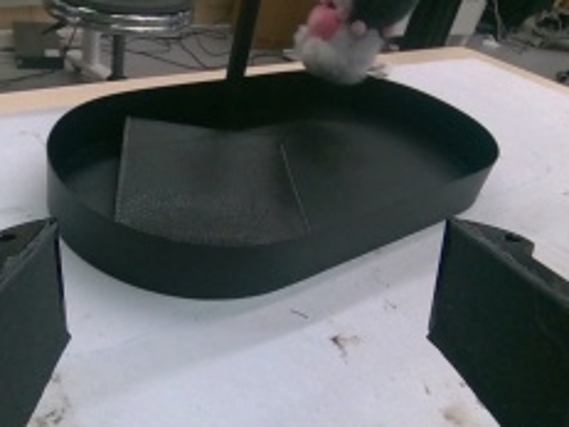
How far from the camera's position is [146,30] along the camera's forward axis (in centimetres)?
101.4

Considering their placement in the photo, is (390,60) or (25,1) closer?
(390,60)

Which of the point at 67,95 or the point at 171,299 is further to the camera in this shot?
the point at 67,95

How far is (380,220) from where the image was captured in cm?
27.8

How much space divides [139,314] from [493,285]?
0.155 meters

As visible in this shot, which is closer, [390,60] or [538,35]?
[390,60]

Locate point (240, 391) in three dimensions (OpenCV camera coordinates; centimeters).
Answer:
(-1.6, 6.5, 19.3)

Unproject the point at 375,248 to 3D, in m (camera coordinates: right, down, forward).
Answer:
(0.046, 0.018, 0.289)

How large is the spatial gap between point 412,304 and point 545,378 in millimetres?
182

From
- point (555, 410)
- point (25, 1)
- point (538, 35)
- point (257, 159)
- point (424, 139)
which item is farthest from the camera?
point (538, 35)

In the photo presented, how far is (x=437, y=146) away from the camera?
15.95 inches

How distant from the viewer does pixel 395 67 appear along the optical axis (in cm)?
62.0

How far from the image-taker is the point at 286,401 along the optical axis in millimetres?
195

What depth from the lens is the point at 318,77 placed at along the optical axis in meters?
0.409

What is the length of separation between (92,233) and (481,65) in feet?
1.956

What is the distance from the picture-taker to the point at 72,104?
35.6 cm

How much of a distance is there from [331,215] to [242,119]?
0.108 meters

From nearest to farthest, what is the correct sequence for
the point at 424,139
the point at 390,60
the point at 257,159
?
the point at 257,159, the point at 424,139, the point at 390,60

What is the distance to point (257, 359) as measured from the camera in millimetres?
208

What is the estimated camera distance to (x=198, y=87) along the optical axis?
13.40 inches

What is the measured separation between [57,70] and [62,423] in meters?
1.958

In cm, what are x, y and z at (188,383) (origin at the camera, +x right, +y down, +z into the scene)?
(-3.5, 6.3, 19.0)

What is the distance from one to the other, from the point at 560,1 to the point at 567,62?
642 millimetres
